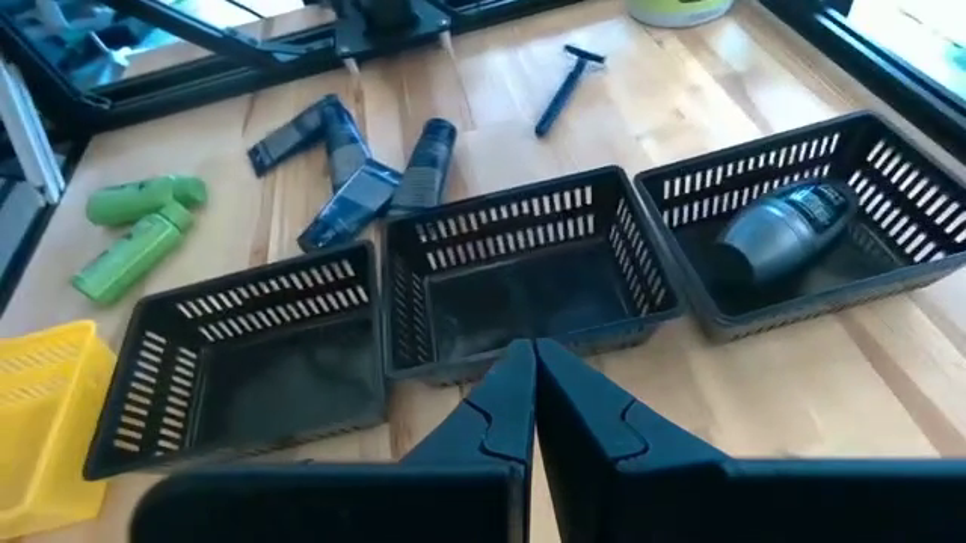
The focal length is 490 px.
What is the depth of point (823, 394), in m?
0.252
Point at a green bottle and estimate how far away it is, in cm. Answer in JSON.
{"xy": [109, 276], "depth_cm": 36.6}
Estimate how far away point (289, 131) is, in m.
0.448
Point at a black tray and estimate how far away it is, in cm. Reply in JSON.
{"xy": [249, 368], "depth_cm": 31.9}
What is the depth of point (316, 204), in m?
0.407
